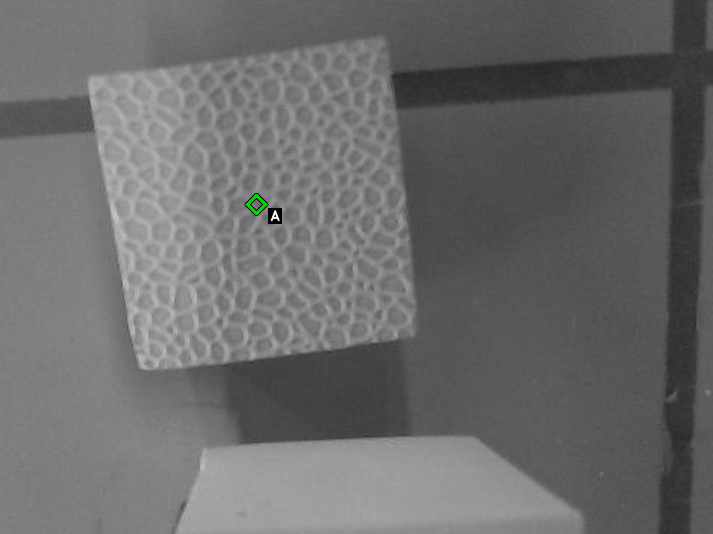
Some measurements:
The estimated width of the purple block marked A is 57 millimetres.
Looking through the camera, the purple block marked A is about 138 millimetres away.
